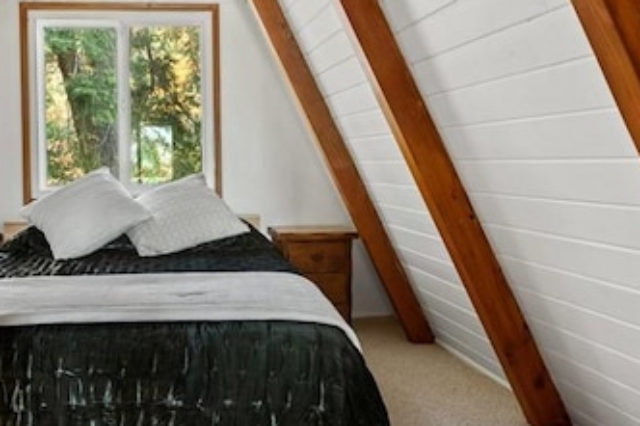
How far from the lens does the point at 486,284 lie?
7.21 ft

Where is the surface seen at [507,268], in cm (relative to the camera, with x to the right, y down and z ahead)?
(62, 18, 218)

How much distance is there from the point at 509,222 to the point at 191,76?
7.34 ft

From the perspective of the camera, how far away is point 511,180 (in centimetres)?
184

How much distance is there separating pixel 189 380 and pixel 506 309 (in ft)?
3.78

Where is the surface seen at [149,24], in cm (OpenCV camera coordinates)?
(-105, -117, 338)

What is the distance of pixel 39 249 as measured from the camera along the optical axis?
2.62 m

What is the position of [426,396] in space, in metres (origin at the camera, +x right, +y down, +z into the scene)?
(0.43, 0.77, 2.71)

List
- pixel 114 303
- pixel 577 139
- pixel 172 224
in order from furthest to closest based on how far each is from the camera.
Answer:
pixel 172 224
pixel 114 303
pixel 577 139

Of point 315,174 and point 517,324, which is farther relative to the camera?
point 315,174

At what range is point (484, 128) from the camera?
1.81 meters

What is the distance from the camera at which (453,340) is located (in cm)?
325

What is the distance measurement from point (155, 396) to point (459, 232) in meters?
1.15

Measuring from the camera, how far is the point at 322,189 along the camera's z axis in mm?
3710

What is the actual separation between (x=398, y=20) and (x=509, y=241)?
81cm

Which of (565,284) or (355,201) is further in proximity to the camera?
(355,201)

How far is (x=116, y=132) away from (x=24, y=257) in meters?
1.17

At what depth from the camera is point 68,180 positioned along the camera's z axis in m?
3.38

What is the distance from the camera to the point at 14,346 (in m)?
1.58

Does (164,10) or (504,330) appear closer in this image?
(504,330)

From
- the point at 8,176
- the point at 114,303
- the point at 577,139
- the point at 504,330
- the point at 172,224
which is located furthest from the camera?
the point at 8,176

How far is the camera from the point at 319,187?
3704mm

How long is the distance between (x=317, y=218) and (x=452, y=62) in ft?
6.72
